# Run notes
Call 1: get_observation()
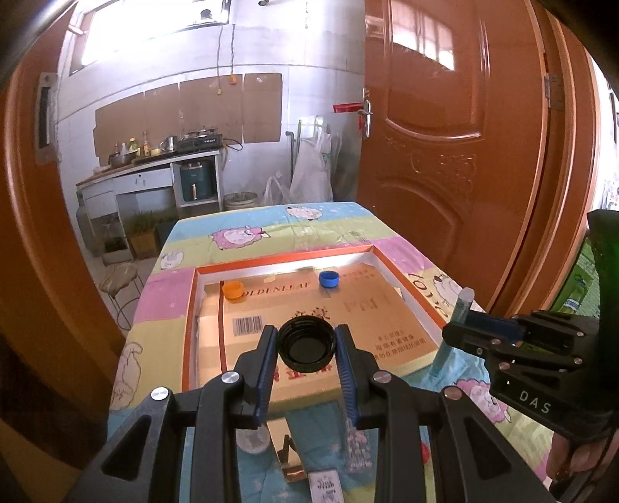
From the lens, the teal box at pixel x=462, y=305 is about 14.4 centimeters away.
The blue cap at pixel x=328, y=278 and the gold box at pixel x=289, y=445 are 24.8 centimeters apart.
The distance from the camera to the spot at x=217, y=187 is 150.6 centimeters.
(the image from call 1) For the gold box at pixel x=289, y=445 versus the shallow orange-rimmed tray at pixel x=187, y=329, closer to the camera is the gold box.
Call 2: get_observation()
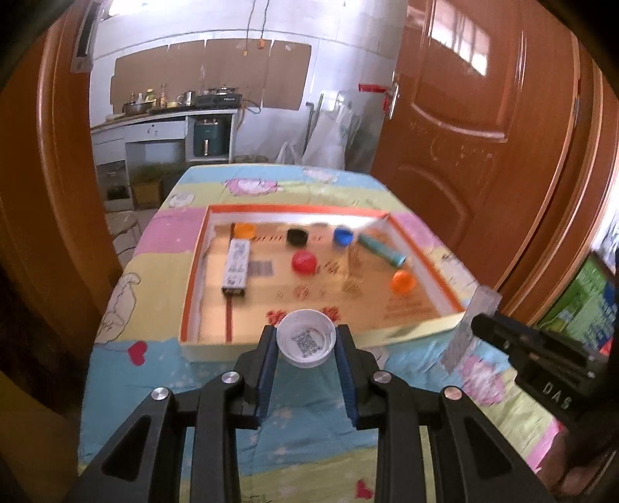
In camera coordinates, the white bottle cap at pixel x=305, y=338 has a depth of 11.7 centimeters.
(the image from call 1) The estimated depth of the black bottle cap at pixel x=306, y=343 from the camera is 11.8 centimeters.
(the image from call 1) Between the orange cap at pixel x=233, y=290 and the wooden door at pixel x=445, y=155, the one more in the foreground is the orange cap.
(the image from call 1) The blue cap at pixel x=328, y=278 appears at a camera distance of 36.2 centimeters.
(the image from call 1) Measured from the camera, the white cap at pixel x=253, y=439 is 16.2 centimeters away.
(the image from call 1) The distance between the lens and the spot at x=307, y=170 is 144.7 centimeters.
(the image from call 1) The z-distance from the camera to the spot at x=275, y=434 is 16.4 centimeters.
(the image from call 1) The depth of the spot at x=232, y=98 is 154.0 centimeters.
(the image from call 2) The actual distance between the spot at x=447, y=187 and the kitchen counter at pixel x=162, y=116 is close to 164.0 centimeters.
